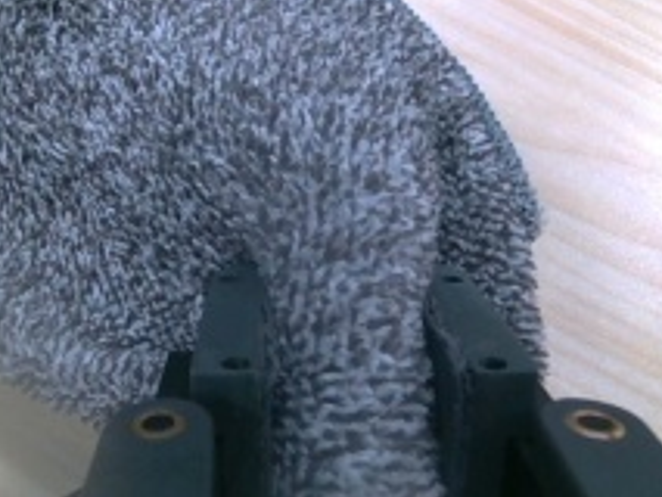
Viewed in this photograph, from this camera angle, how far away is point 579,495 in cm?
6.1

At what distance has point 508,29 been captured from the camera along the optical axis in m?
0.21

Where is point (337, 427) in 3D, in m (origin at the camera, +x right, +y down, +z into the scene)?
(0.001, 0.021, 0.080)

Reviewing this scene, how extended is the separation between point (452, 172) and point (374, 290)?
53 millimetres

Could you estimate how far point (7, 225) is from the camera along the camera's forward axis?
0.321 ft

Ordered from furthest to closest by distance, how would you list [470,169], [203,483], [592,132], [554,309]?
[592,132] > [554,309] > [470,169] > [203,483]

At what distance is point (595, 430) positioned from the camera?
0.07 m

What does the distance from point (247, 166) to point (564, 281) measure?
0.319 ft

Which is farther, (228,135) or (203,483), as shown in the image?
(228,135)

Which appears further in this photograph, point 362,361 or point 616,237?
point 616,237

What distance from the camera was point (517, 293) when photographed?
119mm

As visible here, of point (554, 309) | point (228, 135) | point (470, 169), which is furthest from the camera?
point (554, 309)

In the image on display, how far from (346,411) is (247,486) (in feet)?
0.05

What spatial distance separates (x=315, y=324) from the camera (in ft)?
0.29

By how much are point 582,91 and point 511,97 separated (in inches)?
0.83

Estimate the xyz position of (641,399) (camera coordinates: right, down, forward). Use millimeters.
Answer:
(70, 34, 157)

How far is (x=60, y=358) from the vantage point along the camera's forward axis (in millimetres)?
93

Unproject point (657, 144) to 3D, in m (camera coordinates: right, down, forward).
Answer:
(0.088, -0.028, 0.193)

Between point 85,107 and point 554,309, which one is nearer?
point 85,107

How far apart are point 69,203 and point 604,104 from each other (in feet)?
0.51

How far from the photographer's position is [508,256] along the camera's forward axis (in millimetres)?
124

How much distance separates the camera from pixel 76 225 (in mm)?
101
